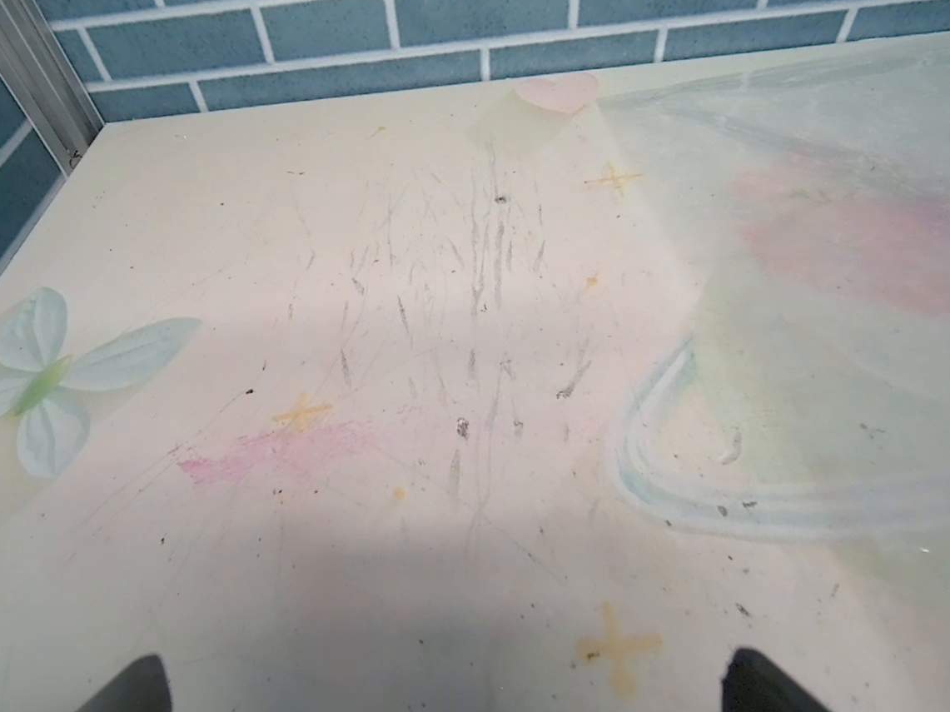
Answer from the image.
### Compute the distance between the fingertips and the pale butterfly. Give it in millimeters.
~236 millimetres

